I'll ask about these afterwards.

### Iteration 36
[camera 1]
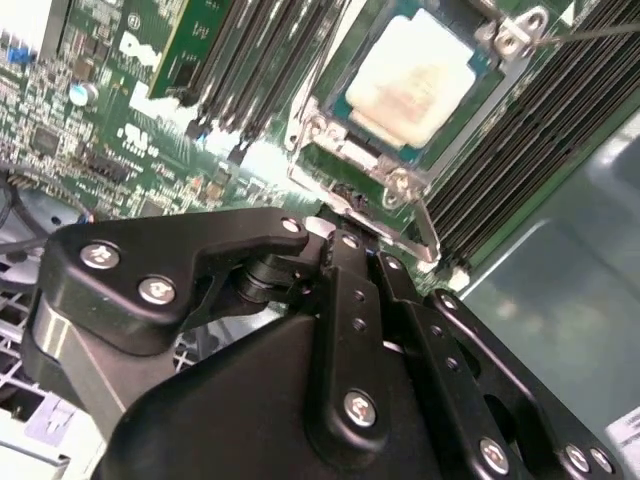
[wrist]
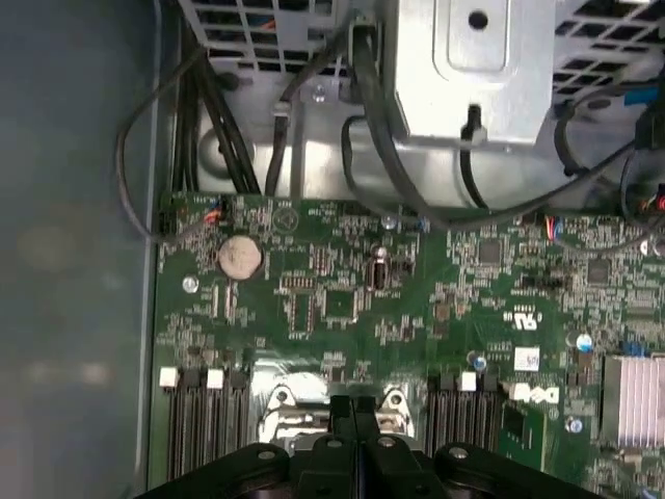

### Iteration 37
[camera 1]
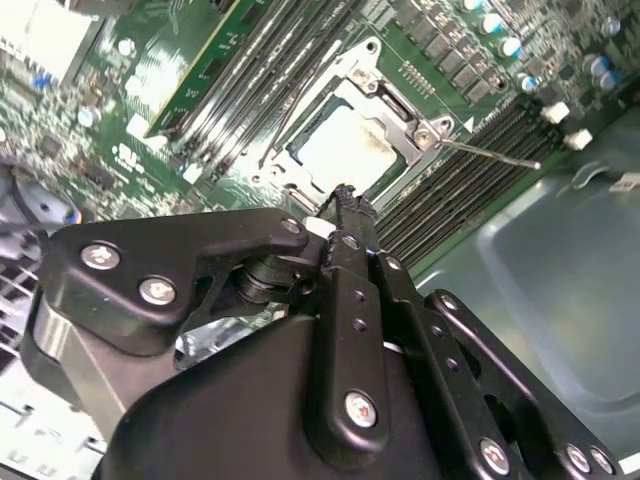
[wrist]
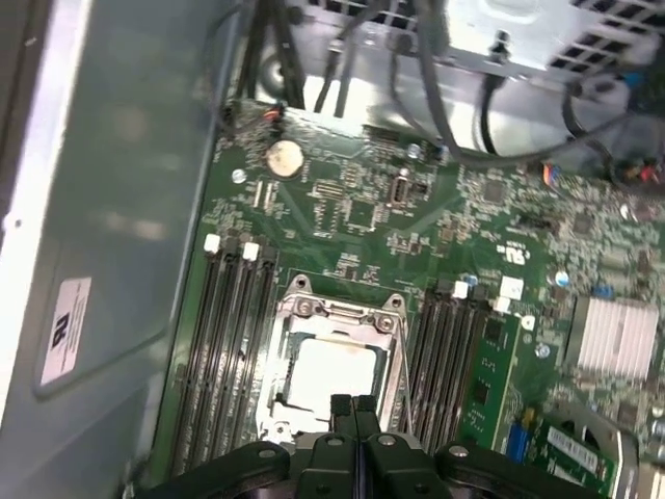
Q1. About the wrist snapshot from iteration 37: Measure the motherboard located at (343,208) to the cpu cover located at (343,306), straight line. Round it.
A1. about 6 cm

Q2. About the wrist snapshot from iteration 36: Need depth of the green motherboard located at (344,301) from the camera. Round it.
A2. about 20 cm

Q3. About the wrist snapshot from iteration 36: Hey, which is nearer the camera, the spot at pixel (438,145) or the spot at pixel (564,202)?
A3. the spot at pixel (438,145)

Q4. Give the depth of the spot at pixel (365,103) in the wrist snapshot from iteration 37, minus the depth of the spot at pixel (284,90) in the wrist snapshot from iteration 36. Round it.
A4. 4 cm

